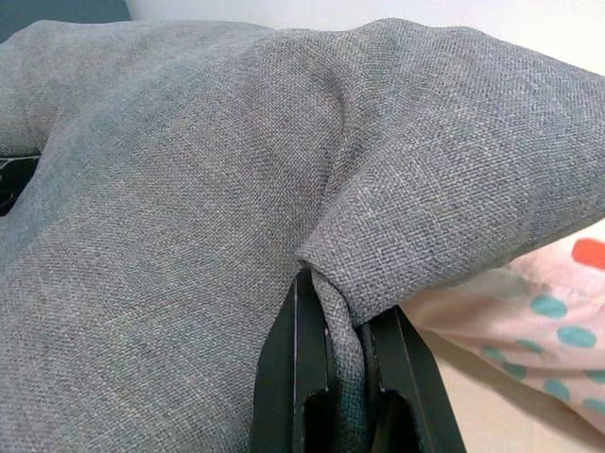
is pixel (x=522, y=169) closer than 6 cm to the camera
Answer: No
Report the depth value at pixel (x=59, y=365).
Answer: About 9.3 cm
For this image, determine the depth of pixel (x=52, y=167).
Answer: About 14.4 cm
For the log: distance between pixel (x=212, y=394) and pixel (x=522, y=169)?
Answer: About 8.6 cm
